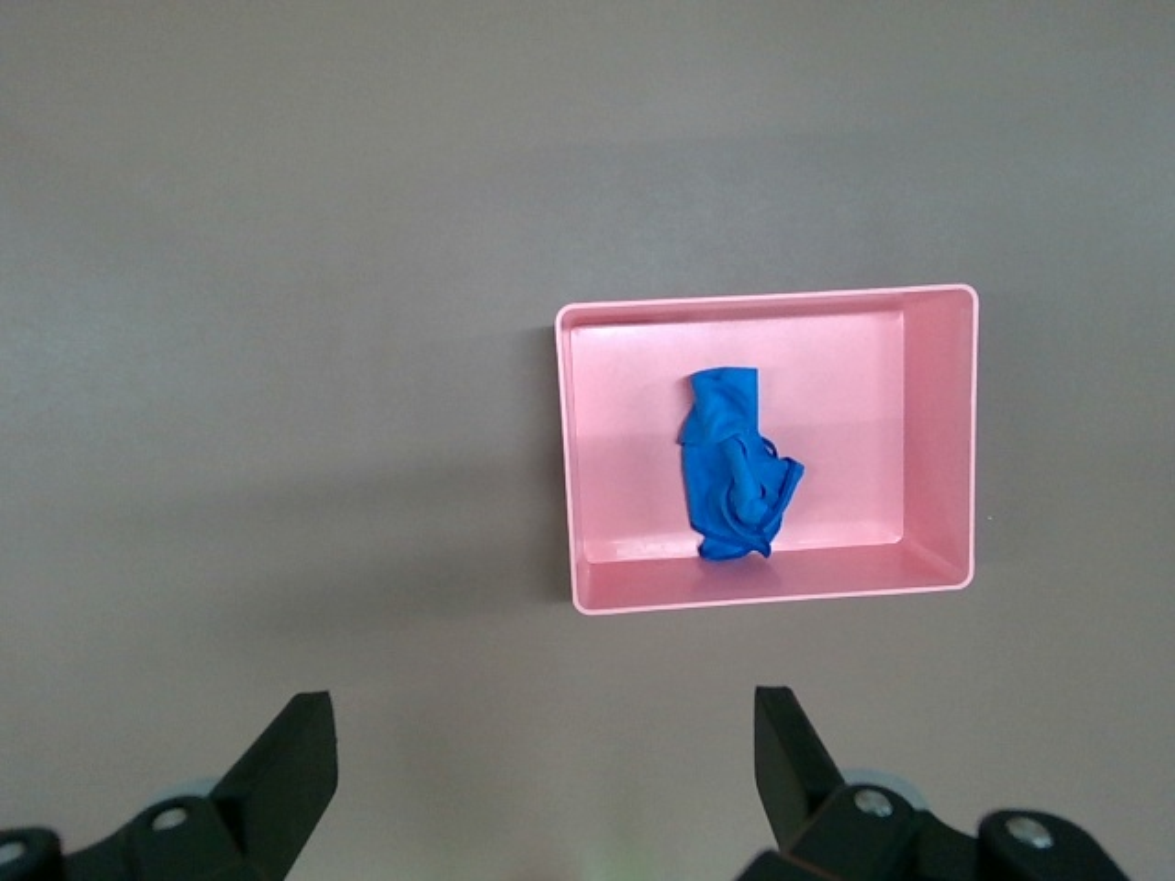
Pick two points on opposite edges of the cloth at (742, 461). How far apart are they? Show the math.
Actual size ≈ 16.0 cm
Edges: (732, 368), (752, 550)
Size in the image = sqrt((752 - 732)^2 + (550 - 368)^2) = 183 px
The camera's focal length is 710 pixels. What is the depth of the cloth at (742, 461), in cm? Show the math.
Distance = focal length * actual size / size in the image = 710 * 16.0 / 183 = 62.1 cm
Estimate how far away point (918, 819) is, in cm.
10.2
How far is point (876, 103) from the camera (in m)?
0.593
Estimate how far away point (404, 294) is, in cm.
60.7
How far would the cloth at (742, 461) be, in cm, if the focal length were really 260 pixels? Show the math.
Distance = focal length * actual size / size in the image = 260 * 16.0 / 183 = 22.7 cm
